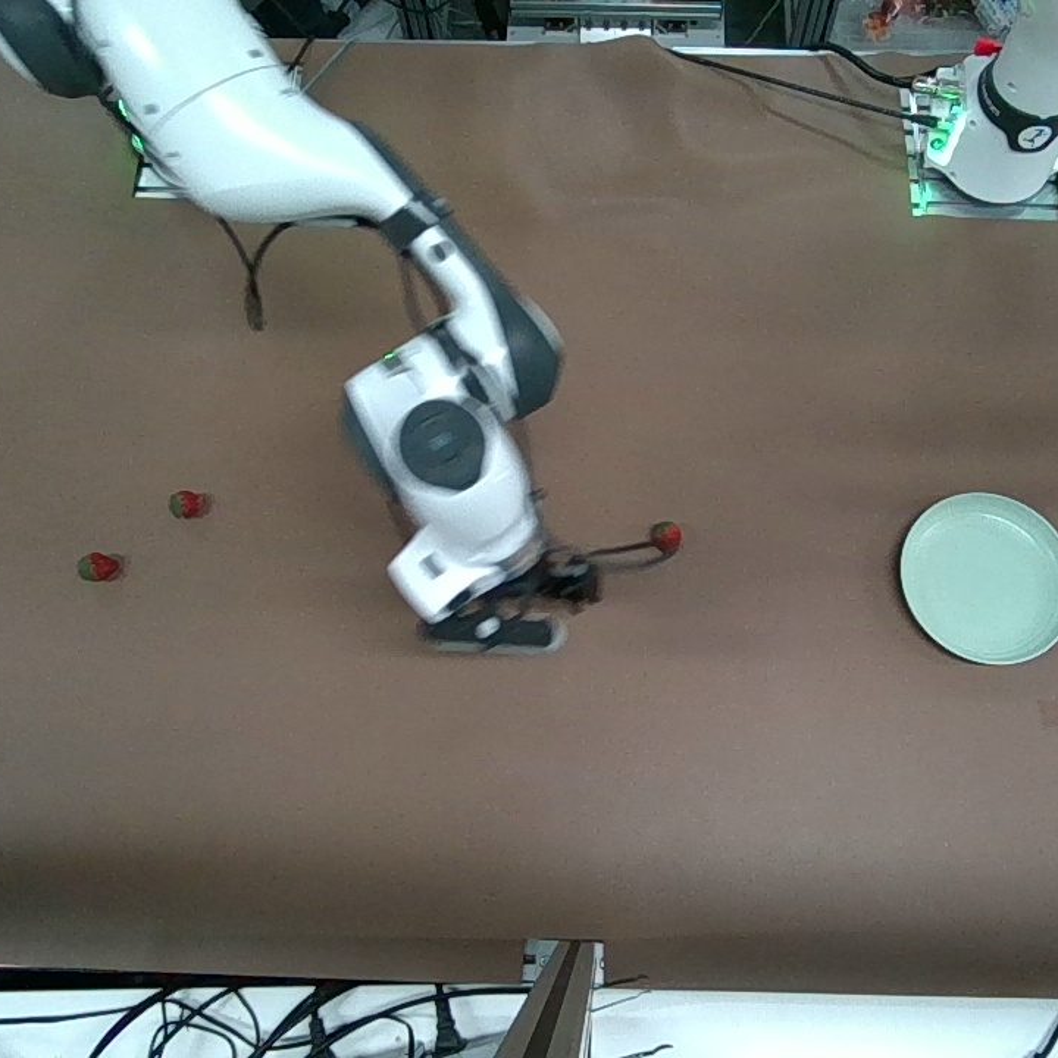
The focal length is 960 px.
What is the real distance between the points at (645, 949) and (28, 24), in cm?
94.3
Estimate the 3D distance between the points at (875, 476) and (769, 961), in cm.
54.7
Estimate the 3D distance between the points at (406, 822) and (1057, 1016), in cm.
68.3
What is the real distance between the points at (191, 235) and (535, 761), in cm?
80.3
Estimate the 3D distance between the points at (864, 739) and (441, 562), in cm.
52.5
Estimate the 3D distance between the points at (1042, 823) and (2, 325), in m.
1.349
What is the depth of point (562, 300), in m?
1.207
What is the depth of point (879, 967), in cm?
96.2
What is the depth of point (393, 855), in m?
0.996
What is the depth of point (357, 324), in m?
1.195
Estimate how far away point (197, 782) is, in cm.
101.9
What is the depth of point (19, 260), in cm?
122.8
